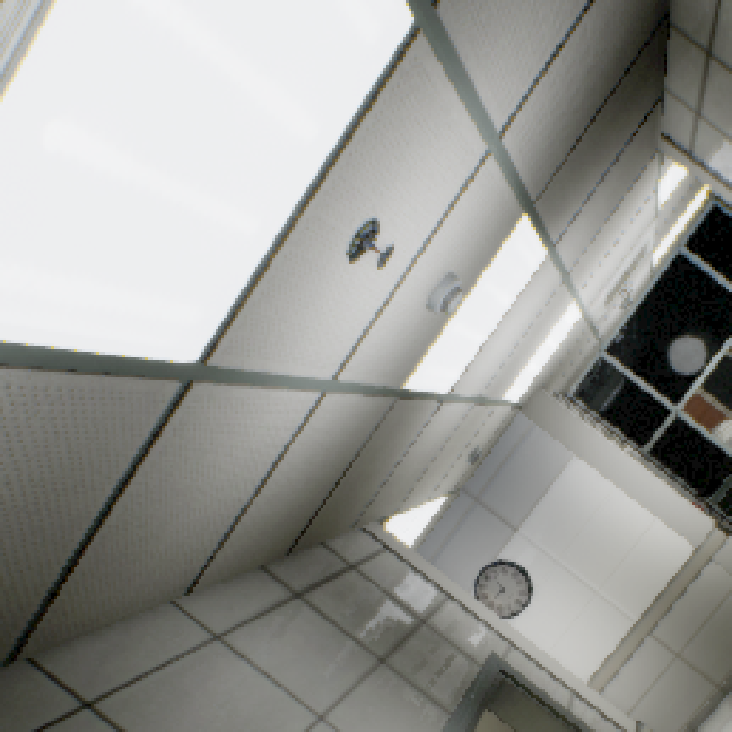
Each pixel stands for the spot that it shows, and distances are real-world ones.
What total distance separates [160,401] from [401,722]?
1.93 meters

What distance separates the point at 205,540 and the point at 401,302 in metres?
1.11

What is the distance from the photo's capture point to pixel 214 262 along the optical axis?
85.6 inches

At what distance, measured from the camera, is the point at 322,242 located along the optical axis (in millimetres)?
2581

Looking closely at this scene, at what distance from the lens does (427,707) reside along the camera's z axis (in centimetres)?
383

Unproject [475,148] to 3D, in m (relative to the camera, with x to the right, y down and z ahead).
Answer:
(0.38, -0.67, 3.12)

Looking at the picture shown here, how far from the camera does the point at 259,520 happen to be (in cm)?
370

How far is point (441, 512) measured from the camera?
28.1 feet

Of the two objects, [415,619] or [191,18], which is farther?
[415,619]

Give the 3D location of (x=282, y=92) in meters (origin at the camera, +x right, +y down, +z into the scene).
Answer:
(-0.14, -0.51, 2.00)

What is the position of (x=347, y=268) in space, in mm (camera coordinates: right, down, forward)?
(-34, -260, 2840)

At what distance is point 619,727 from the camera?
16.7 ft

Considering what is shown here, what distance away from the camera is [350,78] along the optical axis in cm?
219

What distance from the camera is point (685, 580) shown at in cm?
810

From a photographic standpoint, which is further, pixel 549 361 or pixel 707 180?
pixel 549 361

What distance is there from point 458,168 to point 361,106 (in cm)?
83

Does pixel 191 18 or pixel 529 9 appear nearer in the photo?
pixel 191 18

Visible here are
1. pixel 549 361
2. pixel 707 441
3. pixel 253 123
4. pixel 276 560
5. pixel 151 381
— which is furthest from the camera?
pixel 707 441

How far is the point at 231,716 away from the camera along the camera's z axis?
9.65ft

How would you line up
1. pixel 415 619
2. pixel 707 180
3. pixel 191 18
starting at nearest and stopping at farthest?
pixel 191 18
pixel 415 619
pixel 707 180

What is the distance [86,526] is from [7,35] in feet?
4.65

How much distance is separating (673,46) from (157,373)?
10.6 feet

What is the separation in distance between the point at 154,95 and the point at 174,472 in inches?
49.8
